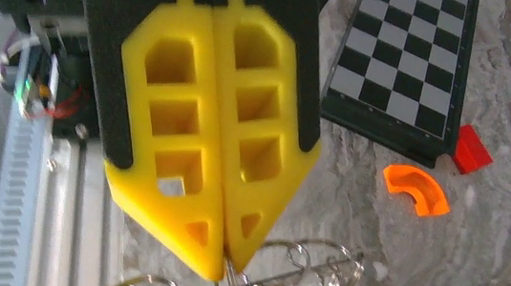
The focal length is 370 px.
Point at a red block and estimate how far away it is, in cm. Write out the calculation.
Pixel: (473, 156)
Edges: (459, 135), (478, 169)
Apparent size = √((478 - 459)² + (169 - 135)²) = 39 px
Real size ≈ 5.0 cm
Depth = focal length × real size / apparent size = 370 × 5.0 / 39 = 47.4 cm
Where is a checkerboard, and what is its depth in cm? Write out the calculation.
Pixel: (396, 82)
Edges: (347, 32), (466, 78)
Apparent size = √((466 - 347)² + (78 - 32)²) = 128 px
Real size ≈ 18.3 cm
Depth = focal length × real size / apparent size = 370 × 18.3 / 128 = 52.9 cm
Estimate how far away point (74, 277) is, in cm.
37.5
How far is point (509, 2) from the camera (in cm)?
68.7
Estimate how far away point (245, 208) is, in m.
0.09
